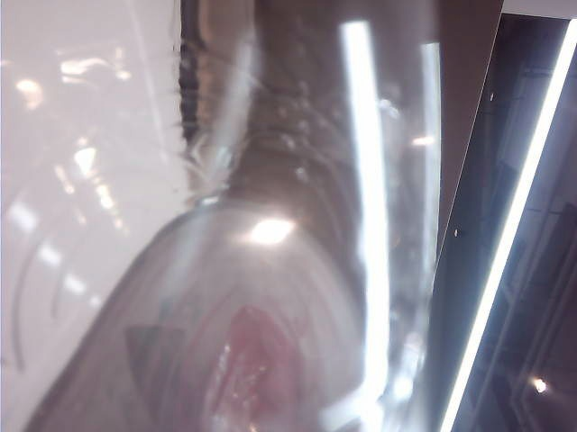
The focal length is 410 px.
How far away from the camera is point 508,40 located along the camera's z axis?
7.590 ft

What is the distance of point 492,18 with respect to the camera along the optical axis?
0.471 meters
